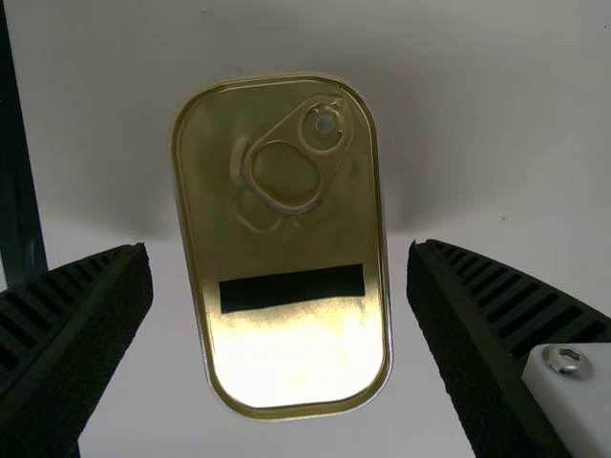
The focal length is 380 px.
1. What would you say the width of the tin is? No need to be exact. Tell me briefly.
About 6 cm.
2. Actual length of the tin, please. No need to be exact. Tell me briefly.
close to 10 cm
